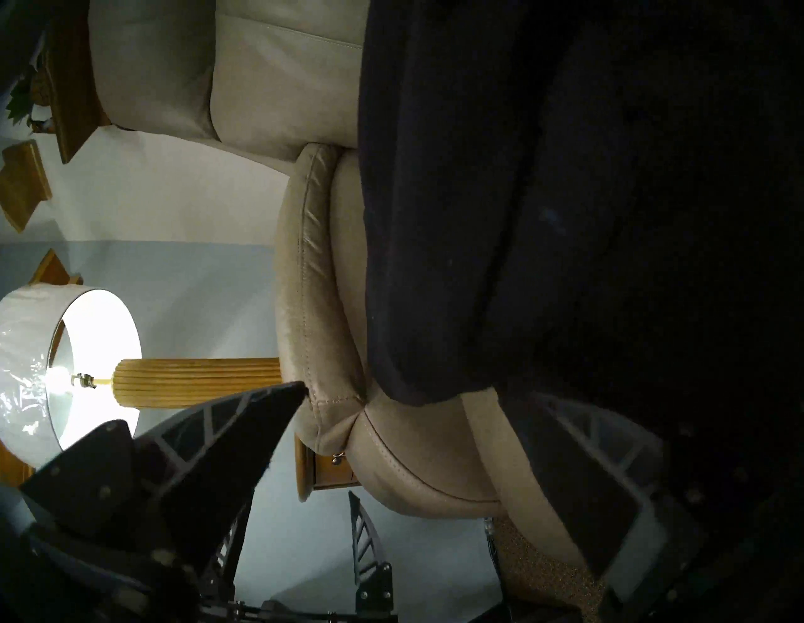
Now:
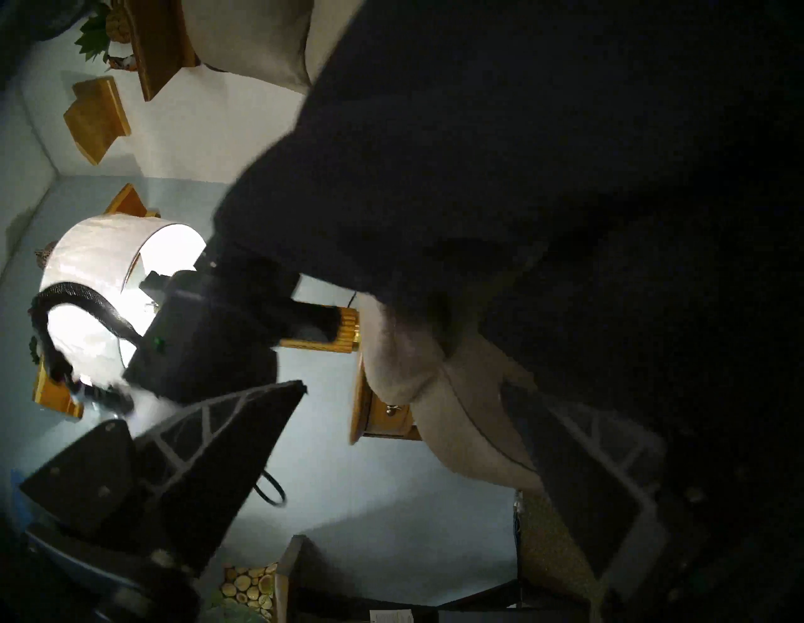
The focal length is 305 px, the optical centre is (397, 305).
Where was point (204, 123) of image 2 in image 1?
[121, 182]
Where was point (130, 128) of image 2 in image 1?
[51, 192]
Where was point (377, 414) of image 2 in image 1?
[323, 466]
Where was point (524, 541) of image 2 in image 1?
[502, 562]
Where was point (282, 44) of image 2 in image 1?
[187, 101]
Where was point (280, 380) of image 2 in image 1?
hidden
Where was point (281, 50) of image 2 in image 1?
[186, 106]
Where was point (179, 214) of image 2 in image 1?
[101, 278]
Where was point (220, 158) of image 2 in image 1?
[140, 216]
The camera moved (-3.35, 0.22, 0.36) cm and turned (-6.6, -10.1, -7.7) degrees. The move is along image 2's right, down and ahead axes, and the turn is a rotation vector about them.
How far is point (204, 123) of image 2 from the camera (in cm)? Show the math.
Same point in image 1: (121, 182)
Lens distortion: too large to triangulate
Estimated depth ≈ 111.4 cm
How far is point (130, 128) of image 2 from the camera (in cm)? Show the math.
Same point in image 1: (51, 192)
Lens distortion: too large to triangulate
Estimated depth ≈ 108.6 cm
